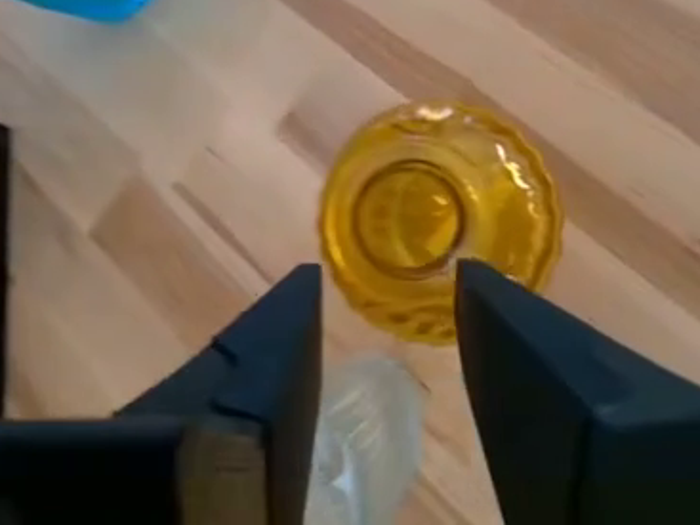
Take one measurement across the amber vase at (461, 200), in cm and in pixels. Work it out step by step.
Actual size ~ 5.6 cm
Edge pixels: (332, 280), (539, 153)
Apparent size = sqrt((539 - 332)**2 + (280 - 153)**2) = 243 px
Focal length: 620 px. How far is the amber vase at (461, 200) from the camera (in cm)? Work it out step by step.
Depth = focal length * actual size / apparent size = 620 * 5.6 / 243 = 14.3 cm
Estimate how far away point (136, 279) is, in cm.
26.9
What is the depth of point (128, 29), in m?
0.278
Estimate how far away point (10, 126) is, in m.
0.299
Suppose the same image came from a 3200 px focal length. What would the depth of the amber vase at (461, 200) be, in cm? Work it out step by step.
Depth = focal length * actual size / apparent size = 3200 * 5.6 / 243 = 73.7 cm
